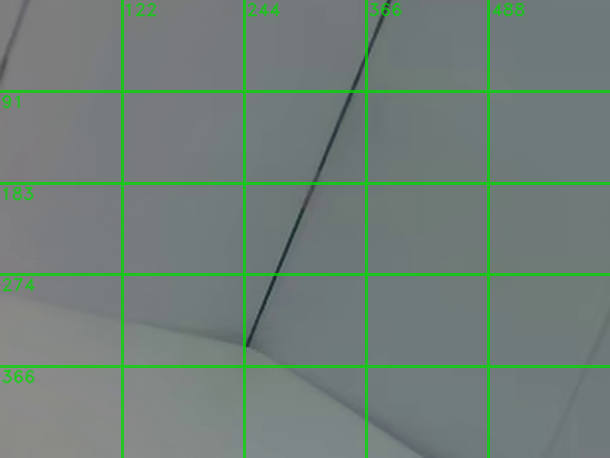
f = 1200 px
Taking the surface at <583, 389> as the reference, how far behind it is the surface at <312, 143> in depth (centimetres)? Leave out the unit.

23.2

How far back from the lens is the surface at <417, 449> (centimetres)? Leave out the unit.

115.3

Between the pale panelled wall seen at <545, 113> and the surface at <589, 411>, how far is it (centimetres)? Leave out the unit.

28.5

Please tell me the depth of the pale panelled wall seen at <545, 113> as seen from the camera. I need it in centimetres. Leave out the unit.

113.0

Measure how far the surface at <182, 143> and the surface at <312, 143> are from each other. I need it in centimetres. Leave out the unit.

16.7

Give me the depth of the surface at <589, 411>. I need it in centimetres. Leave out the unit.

104.0

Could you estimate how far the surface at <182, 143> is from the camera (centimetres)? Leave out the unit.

117.0

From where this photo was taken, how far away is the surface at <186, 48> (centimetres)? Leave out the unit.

113.9

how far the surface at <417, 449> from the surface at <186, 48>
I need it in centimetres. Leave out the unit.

43.9

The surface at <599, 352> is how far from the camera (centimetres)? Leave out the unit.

104.5

